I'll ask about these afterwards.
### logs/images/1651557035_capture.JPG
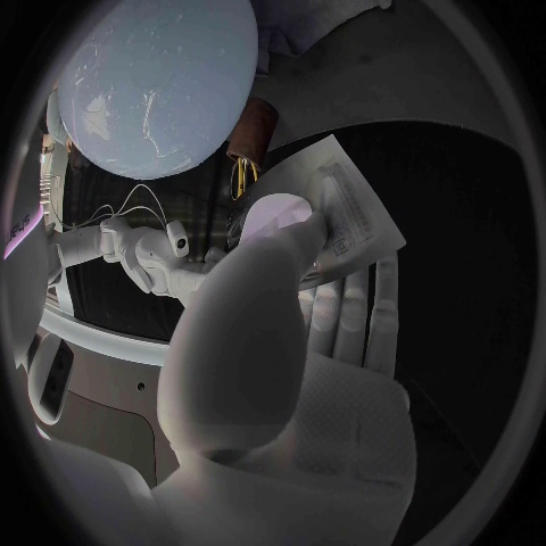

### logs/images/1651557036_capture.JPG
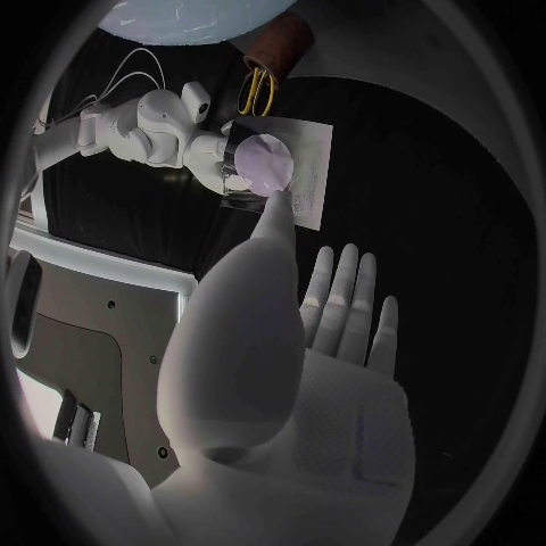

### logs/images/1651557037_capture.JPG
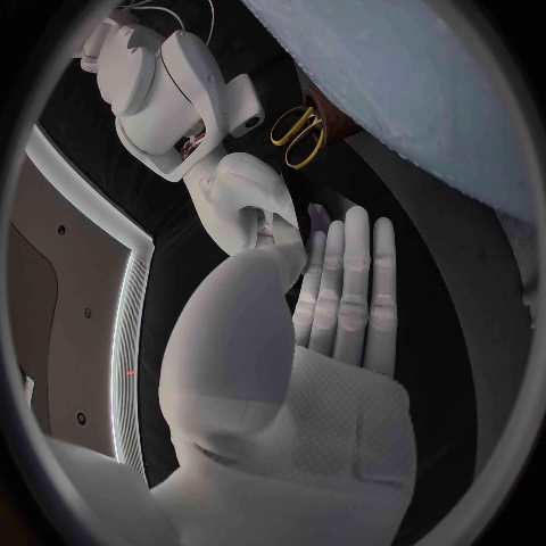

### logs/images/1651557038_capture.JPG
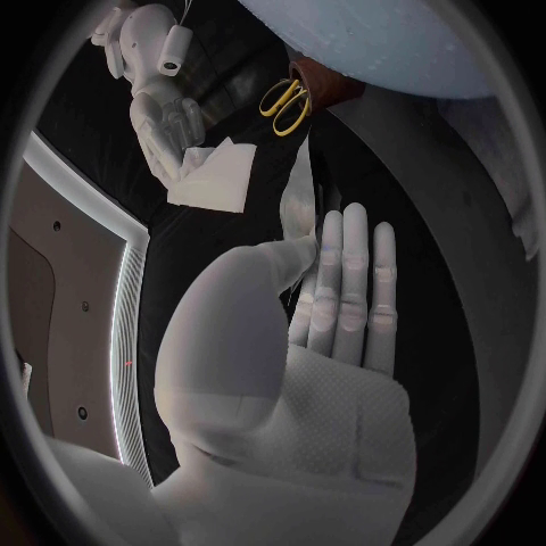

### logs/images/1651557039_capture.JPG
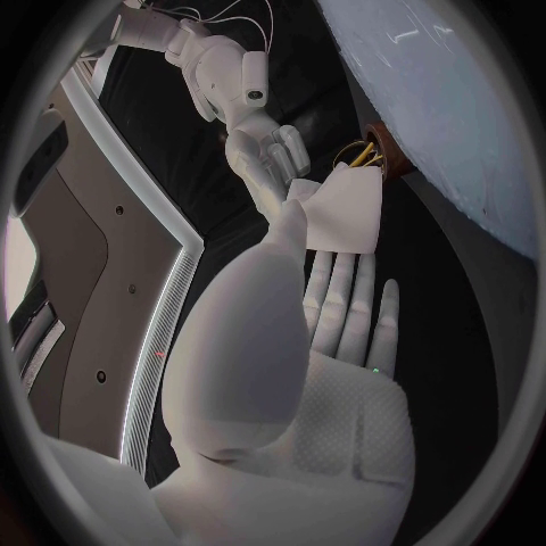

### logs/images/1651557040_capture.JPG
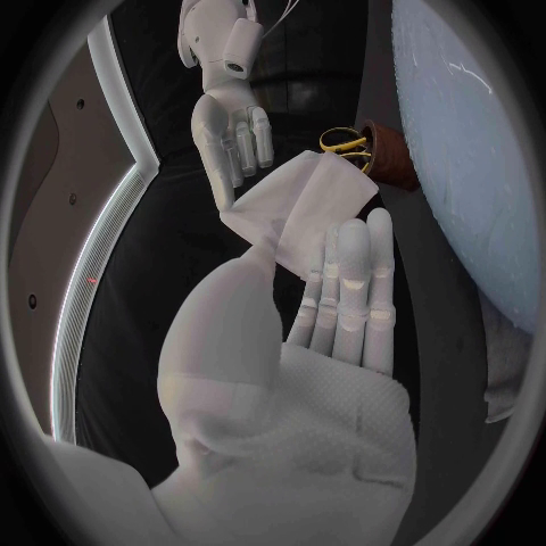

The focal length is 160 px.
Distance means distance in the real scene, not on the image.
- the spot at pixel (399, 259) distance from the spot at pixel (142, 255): 46.7 inches
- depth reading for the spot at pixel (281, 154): 33.8 inches
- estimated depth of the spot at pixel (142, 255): 29.2 inches
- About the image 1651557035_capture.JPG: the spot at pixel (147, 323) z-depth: 45.2 inches
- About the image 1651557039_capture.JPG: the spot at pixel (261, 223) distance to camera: 44.1 inches
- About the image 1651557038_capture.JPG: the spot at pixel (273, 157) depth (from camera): 30.6 inches
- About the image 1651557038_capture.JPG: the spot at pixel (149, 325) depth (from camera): 34.8 inches
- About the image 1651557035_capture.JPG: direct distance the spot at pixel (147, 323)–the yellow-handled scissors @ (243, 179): 60.2 inches
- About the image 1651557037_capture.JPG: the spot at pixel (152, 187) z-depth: 36.5 inches
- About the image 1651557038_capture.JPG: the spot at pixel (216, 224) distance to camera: 32.3 inches
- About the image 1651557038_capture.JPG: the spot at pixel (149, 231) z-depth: 47.1 inches
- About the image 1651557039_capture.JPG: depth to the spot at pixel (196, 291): 48.4 inches
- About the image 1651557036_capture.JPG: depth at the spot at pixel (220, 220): 48.7 inches
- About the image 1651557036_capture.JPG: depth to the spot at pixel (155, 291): 46.5 inches
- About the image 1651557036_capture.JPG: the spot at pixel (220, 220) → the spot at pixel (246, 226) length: 16.8 inches
